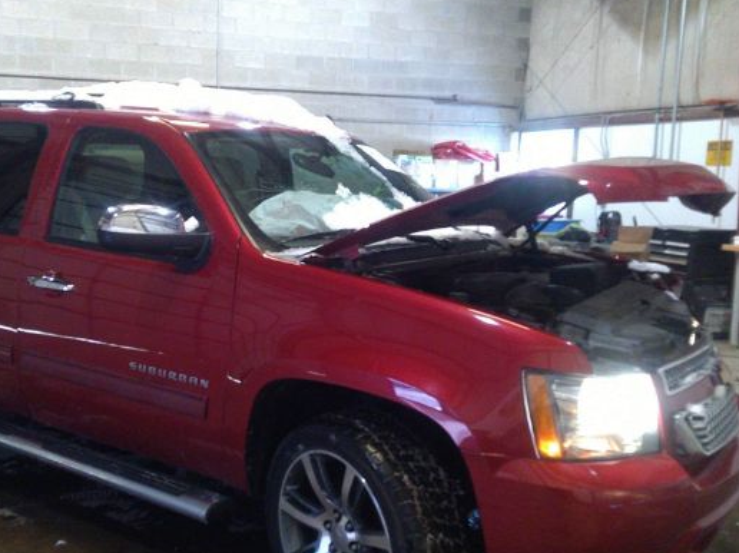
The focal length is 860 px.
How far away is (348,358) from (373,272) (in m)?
0.33

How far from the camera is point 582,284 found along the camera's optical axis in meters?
3.15

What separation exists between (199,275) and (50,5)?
858cm

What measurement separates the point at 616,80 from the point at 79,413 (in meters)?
8.65

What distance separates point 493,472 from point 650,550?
18.3 inches

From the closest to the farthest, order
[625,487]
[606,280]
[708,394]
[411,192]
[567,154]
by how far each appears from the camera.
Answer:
[625,487] → [708,394] → [606,280] → [411,192] → [567,154]

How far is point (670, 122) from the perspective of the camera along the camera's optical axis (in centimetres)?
943

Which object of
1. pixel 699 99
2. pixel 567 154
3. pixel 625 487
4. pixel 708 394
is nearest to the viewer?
pixel 625 487

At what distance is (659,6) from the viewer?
969 centimetres

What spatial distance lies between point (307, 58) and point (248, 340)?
9.07m

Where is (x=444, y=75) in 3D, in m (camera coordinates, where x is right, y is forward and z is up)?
(1.00, 11.91, 2.73)

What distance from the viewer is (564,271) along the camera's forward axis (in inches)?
126

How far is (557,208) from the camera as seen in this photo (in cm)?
335

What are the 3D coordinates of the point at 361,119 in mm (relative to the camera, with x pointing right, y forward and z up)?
(-117, 11561, 2083)

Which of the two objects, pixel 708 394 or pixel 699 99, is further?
pixel 699 99

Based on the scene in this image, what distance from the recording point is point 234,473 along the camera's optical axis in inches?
113

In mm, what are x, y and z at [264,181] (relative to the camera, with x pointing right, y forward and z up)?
(-394, 3194, 354)

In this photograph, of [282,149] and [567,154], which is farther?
[567,154]

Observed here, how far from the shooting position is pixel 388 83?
11.6m

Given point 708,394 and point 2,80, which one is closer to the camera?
point 708,394

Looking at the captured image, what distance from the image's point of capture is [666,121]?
31.2ft

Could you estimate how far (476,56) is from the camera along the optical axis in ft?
39.5

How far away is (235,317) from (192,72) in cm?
865
